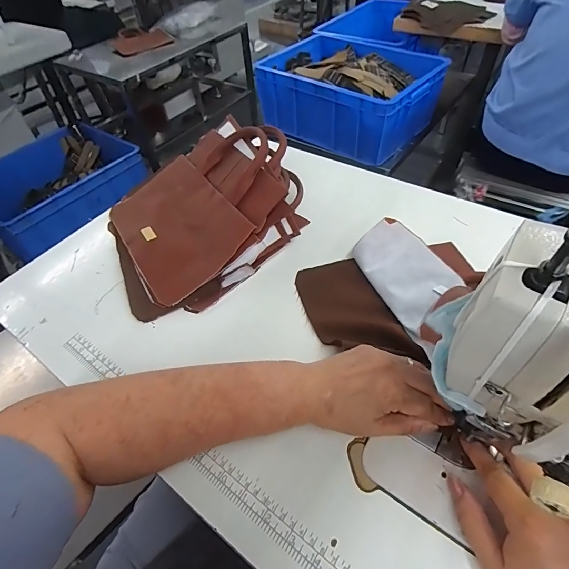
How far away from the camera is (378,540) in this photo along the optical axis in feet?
0.938

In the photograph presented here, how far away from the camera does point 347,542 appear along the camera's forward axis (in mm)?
285

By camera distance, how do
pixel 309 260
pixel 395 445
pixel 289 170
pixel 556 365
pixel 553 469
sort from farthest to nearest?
pixel 289 170 > pixel 309 260 > pixel 395 445 > pixel 553 469 > pixel 556 365

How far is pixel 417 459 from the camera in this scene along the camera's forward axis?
1.051ft

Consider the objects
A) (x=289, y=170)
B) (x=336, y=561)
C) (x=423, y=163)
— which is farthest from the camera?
(x=423, y=163)

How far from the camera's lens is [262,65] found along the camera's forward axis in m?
1.131

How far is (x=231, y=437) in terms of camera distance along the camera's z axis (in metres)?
0.304

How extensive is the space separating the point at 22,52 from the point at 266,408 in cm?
158.3

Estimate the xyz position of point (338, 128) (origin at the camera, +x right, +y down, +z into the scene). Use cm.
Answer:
(16.3, -47.4, 106.1)

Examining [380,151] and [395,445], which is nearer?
[395,445]

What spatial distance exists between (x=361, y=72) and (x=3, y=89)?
1288mm

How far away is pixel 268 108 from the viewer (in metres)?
1.194

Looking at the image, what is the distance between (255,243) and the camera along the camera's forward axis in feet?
1.500

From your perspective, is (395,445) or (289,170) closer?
(395,445)

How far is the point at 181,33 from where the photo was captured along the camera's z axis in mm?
1684

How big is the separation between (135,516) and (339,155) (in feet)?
3.400

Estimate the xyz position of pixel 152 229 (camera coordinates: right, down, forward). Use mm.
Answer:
(-192, -81, 506)

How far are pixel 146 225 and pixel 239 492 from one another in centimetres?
37.4

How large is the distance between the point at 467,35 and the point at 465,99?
0.383 m

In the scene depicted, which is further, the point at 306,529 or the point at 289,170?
the point at 289,170

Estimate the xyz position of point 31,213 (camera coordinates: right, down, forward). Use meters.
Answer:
(-0.847, -0.237, 1.162)

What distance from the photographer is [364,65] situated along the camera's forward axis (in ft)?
3.475

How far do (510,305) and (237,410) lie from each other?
220 millimetres
